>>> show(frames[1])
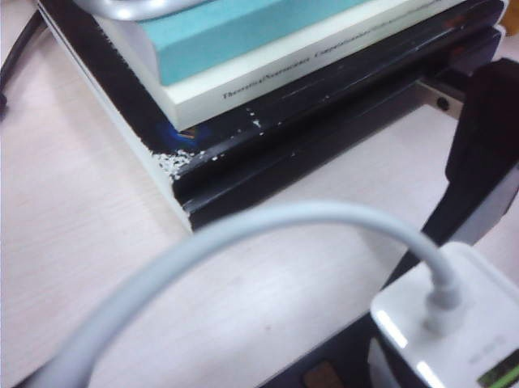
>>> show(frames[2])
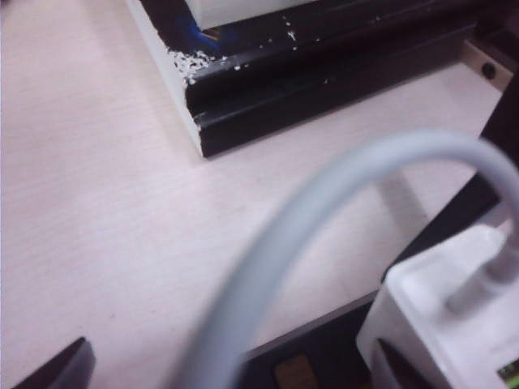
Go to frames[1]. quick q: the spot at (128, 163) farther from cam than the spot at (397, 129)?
No.

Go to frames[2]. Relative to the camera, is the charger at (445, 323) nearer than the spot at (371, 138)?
Yes.

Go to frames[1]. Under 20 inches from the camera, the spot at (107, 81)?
Yes.

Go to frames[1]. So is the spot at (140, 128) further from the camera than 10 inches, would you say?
No.

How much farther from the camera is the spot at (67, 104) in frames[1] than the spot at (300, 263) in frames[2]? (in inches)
2.8

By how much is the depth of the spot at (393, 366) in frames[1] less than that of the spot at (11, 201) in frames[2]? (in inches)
3.8

